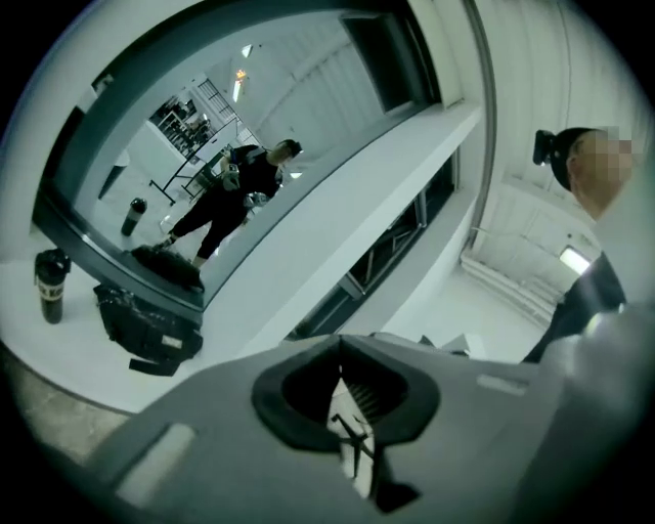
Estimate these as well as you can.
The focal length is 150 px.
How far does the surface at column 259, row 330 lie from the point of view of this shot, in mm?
340 millimetres
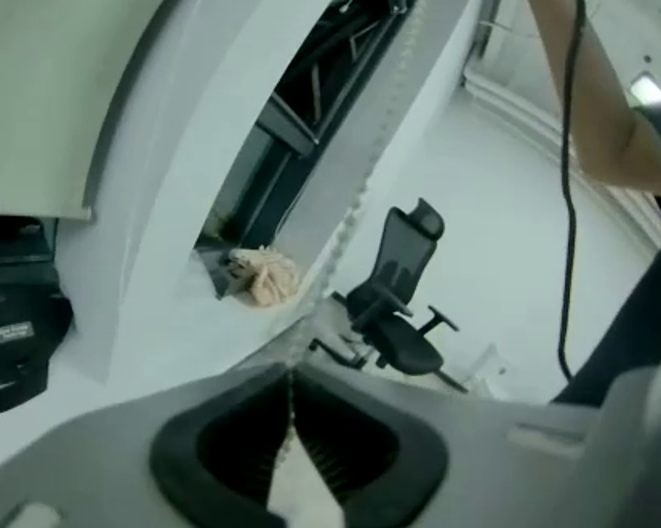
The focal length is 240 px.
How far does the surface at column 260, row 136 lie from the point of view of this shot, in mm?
975 millimetres
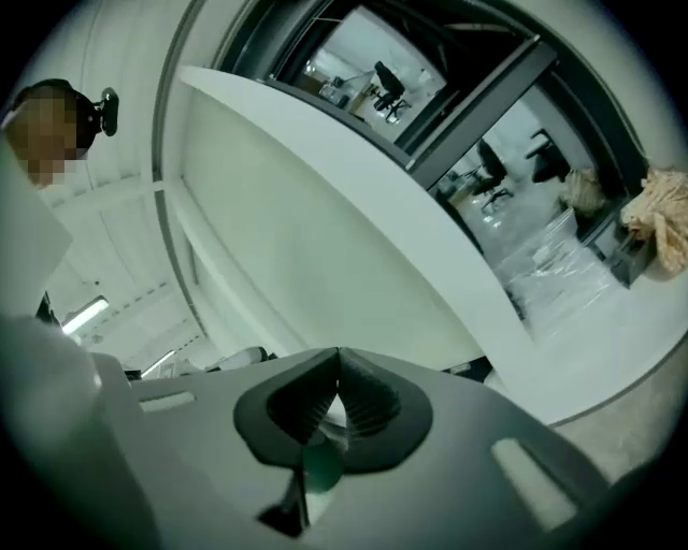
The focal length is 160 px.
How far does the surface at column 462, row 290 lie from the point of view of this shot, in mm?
210 millimetres
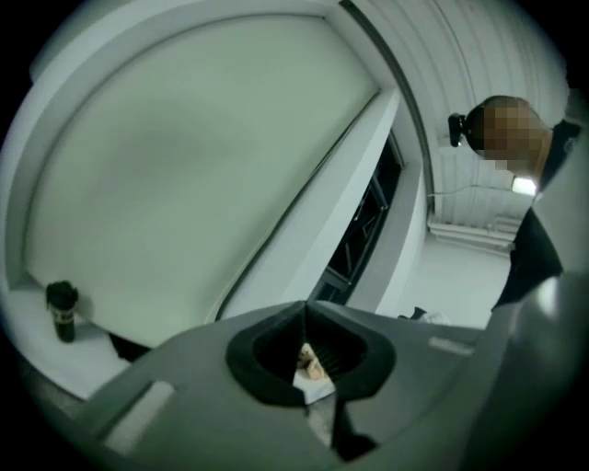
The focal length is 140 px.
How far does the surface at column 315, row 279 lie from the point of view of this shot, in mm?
371 millimetres
